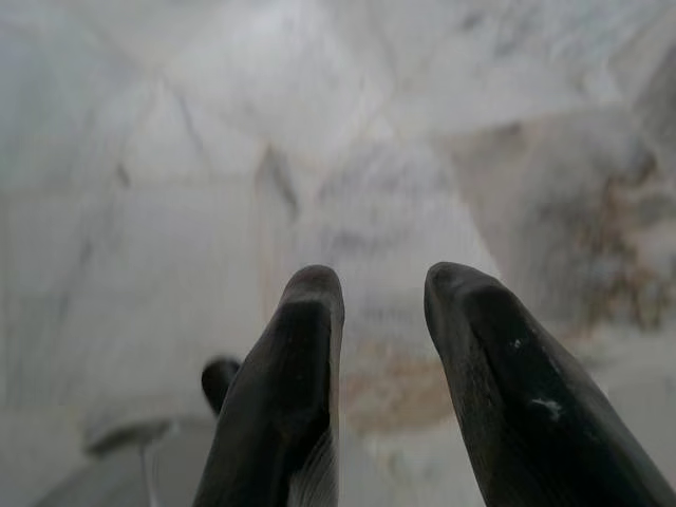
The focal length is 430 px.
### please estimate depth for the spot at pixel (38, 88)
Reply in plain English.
Roughly 0.768 m.

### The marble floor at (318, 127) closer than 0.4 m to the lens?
No.

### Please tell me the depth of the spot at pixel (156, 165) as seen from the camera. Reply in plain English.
It's about 0.681 m away.

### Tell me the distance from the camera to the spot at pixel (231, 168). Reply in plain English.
0.680 m.

